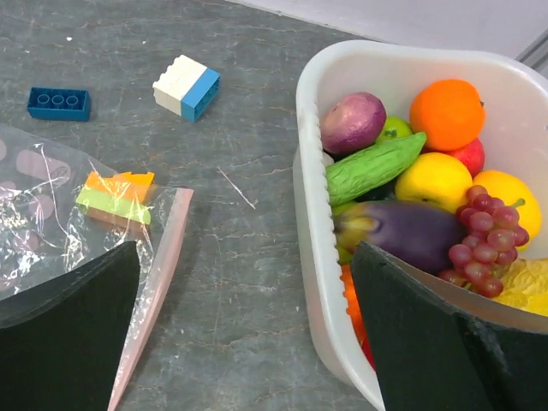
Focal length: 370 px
Which side of centre, left or right, is the only one the purple eggplant at pixel <408, 227> is absent from? -> Left.
If the purple eggplant at pixel <408, 227> were slid left in the camera's view with the gripper held still, would the two get closer? -> Yes.
